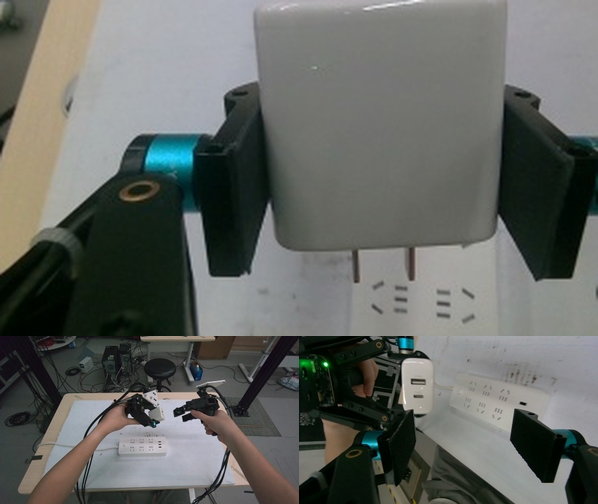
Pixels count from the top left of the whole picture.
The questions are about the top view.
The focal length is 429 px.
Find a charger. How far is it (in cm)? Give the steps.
Pixel: (378, 118)
Opposite edges: (267, 128), (503, 116)
Size in pixels = √((503 − 267)² + (128 − 116)²) = 236 px
Physical size ≈ 4.8 cm
Depth = focal length × physical size ÷ size in pixels = 429 × 4.8 ÷ 236 = 8.7 cm
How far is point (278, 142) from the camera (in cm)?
8.7
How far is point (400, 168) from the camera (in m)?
0.088
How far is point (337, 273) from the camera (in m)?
0.299
